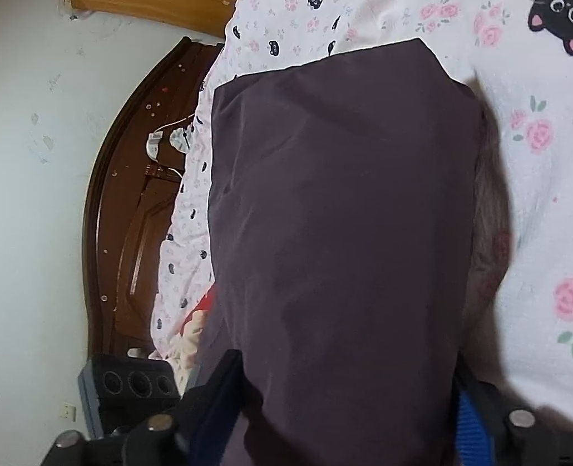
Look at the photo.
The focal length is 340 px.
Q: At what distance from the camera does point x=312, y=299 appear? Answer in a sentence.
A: The camera's distance to point x=312, y=299 comes out to 9.4 centimetres.
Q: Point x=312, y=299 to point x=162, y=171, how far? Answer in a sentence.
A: The distance from point x=312, y=299 to point x=162, y=171 is 145.2 centimetres.
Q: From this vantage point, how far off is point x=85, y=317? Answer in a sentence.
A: The camera sees point x=85, y=317 at a depth of 131.0 centimetres.
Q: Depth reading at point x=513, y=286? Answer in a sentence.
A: The z-distance from the camera to point x=513, y=286 is 7.6 centimetres.
